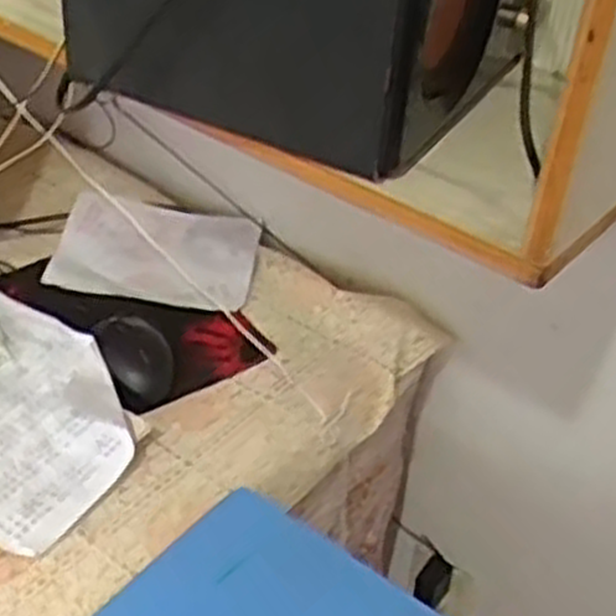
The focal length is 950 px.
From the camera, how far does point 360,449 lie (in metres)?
0.933

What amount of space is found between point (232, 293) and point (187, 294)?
0.047 m

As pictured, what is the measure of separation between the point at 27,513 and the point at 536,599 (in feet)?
1.987

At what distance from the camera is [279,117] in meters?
0.605

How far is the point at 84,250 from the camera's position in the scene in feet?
3.388

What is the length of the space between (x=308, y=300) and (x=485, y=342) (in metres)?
0.193

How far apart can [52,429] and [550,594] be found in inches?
23.04

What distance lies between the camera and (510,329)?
2.990 feet

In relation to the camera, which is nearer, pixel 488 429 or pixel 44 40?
pixel 44 40

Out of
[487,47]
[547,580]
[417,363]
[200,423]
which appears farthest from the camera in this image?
[547,580]

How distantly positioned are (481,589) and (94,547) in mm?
552

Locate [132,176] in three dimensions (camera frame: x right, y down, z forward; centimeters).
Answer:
(-20.9, -15.6, 113.2)

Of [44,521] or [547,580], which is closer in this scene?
[44,521]

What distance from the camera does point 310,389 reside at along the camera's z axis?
89.5cm

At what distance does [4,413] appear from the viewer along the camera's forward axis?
837 millimetres

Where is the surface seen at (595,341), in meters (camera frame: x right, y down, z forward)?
(0.261, 0.030, 0.861)

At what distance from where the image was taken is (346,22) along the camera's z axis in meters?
0.548

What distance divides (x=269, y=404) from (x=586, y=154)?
358 mm

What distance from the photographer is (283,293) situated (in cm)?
103.0

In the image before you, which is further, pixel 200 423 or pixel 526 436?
pixel 526 436

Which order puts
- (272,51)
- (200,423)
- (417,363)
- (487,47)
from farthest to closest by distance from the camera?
(417,363), (200,423), (487,47), (272,51)

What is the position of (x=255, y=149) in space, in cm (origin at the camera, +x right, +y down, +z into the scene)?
(-3.5, -10.5, 63.2)

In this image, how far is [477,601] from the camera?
1144mm
